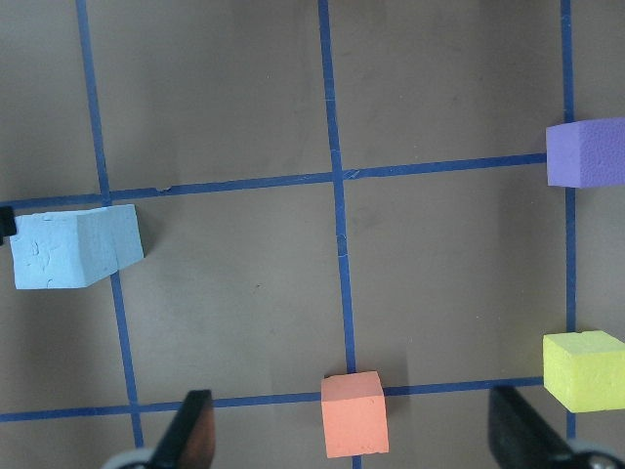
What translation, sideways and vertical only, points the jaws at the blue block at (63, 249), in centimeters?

21.4 cm to the left, 2.3 cm up

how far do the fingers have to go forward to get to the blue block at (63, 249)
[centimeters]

20.8 cm

